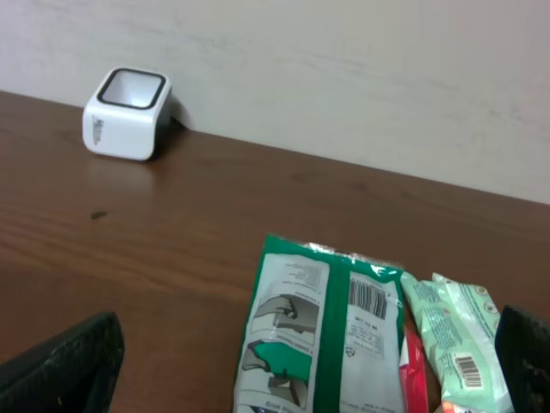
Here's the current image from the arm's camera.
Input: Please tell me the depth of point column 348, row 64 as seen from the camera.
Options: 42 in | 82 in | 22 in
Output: 22 in
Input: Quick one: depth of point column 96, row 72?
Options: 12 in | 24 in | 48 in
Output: 24 in
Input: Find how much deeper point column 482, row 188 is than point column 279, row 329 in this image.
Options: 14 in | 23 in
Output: 14 in
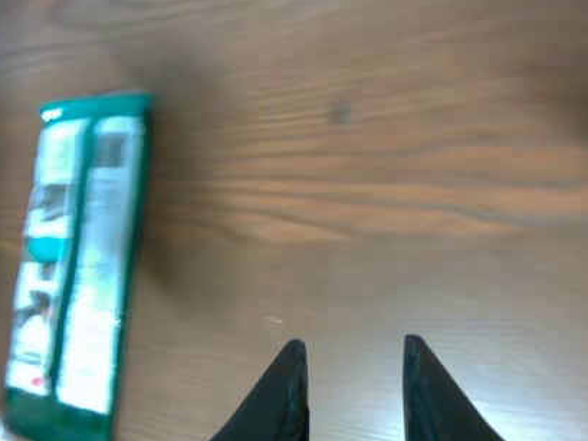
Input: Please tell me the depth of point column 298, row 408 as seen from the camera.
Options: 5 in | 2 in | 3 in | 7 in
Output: 3 in
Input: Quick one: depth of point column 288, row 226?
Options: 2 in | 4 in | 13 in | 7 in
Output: 13 in
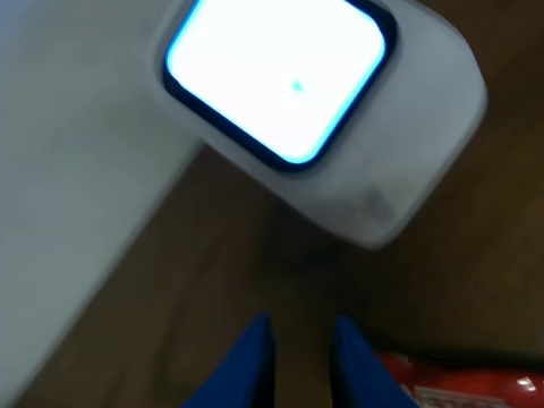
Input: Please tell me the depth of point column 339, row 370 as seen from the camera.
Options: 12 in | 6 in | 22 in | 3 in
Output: 3 in
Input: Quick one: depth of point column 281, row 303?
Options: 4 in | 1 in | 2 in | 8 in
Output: 8 in
